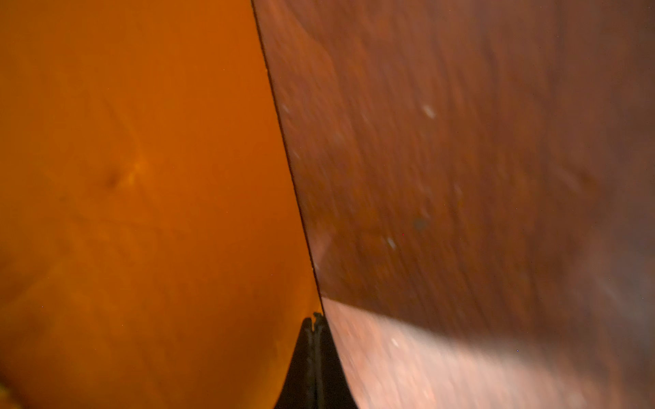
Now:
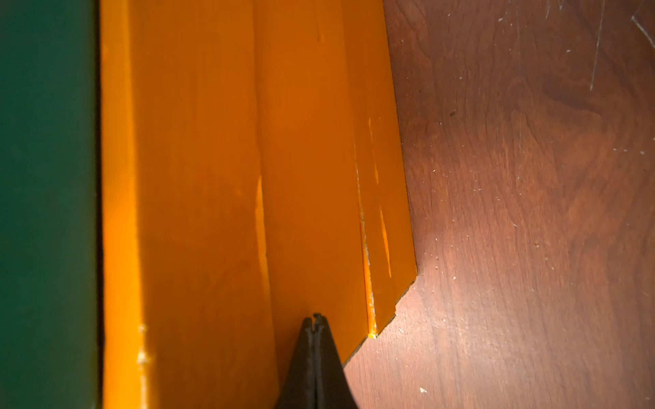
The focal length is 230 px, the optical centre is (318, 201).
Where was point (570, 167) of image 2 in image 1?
out of view
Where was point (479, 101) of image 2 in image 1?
[512, 203]
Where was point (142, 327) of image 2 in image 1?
moved
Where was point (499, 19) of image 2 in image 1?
out of view
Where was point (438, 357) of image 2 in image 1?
out of view
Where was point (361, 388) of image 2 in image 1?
out of view
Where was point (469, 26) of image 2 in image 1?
out of view
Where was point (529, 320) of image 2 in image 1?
out of view
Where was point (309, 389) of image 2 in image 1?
on the gripper
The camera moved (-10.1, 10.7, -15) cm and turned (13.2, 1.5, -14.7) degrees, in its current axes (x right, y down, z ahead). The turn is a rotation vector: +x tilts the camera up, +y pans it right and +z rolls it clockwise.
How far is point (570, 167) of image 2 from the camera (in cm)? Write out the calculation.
In image 1: out of view, so can't triangulate
Depth ≈ 17.2 cm
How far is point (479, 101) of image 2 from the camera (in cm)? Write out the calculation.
In image 1: (512, 203)
Lens distortion: small
With the camera's turn undone = (512, 203) rotated by (-13.2, -1.5, 14.7) degrees = (498, 307)
Parallax in y = 307 - 101 = 206 px
Pixels from centre = 307 - 201 = 106 px
Depth = (focal length × move down - pixels from centre × move ahead) / parallax = (230 × 10.7 - 106 × (-15)) / 206 = (2461 - (-1590)) / 206 = 4051 / 206 = 19.7 cm
